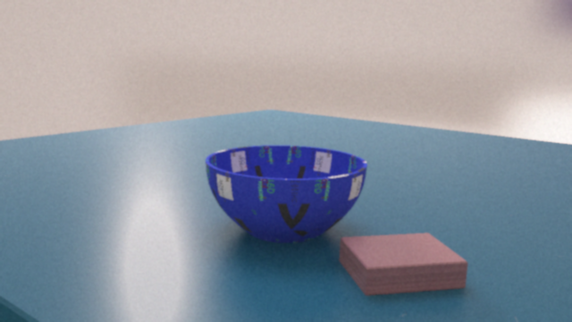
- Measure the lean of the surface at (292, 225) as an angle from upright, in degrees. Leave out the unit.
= 36
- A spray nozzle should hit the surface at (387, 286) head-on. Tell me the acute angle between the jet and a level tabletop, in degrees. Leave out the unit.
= 0
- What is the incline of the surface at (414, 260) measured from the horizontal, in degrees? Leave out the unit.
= 2
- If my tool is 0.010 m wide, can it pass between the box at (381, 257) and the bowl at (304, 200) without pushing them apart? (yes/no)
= Yes.
